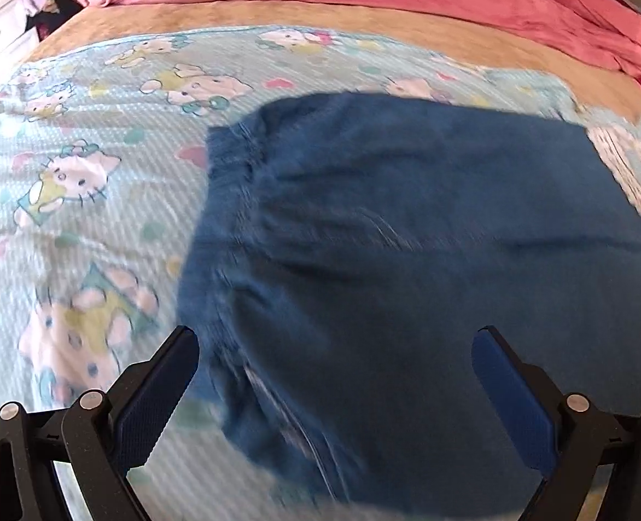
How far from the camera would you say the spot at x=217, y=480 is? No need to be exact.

~144 mm

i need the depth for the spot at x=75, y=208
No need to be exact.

~227 mm

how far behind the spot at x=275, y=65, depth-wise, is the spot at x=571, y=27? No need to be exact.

~228 mm

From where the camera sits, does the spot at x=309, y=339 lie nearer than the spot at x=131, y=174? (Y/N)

Y

